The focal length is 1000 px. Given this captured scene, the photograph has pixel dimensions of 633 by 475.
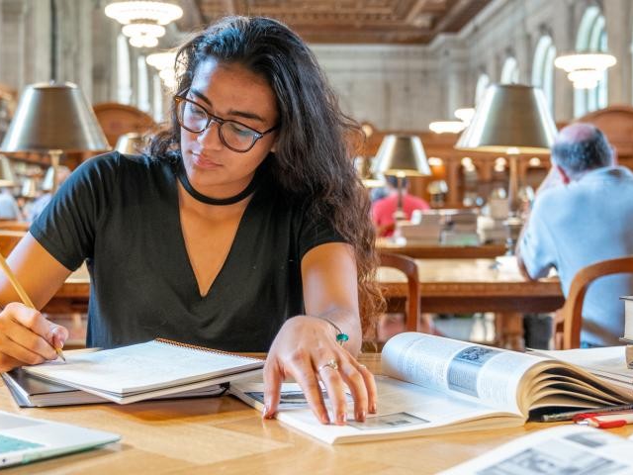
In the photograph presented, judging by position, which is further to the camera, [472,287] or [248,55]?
[472,287]

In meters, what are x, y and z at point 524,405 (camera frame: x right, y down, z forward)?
(0.25, 0.21, 1.24)

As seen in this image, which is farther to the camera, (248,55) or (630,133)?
(630,133)

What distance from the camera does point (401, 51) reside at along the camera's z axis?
3307 cm

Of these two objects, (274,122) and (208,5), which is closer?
(274,122)

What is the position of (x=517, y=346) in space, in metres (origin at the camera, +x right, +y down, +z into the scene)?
(1.01, 0.55, 5.08)

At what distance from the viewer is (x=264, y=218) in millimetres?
1964

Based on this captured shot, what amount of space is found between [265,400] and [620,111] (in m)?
16.0

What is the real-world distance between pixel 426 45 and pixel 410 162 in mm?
26450

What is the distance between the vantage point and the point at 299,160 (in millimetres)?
1901

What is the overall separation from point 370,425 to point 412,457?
0.11m

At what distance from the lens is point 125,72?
26.6 meters

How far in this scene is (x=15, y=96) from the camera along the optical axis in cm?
1961

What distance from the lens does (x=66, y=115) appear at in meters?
4.03

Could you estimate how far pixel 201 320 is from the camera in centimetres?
188

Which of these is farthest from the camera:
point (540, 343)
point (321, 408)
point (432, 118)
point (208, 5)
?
point (432, 118)

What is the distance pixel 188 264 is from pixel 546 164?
19.1 m

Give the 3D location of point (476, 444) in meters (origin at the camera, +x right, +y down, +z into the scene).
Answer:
(0.18, 0.24, 1.15)

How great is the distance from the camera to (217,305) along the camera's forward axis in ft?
6.19

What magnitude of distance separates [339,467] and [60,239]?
38.9 inches

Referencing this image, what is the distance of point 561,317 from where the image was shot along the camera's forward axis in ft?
11.3

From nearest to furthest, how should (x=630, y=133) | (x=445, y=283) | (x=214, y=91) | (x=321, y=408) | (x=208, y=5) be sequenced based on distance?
(x=321, y=408), (x=214, y=91), (x=445, y=283), (x=630, y=133), (x=208, y=5)

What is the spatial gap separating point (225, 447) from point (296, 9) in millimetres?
25029
